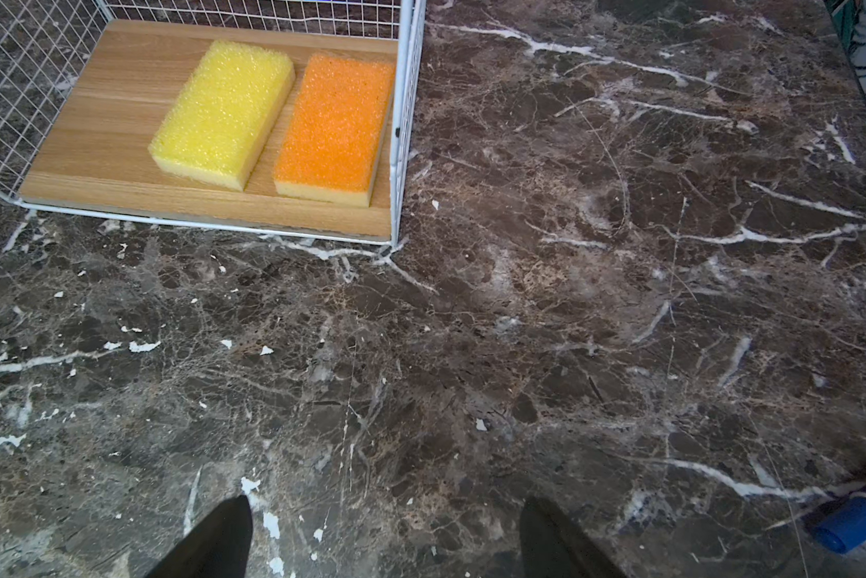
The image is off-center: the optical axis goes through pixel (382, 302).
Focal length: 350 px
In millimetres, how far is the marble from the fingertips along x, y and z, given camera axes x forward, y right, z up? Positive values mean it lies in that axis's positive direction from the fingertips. (143, 156, 36)
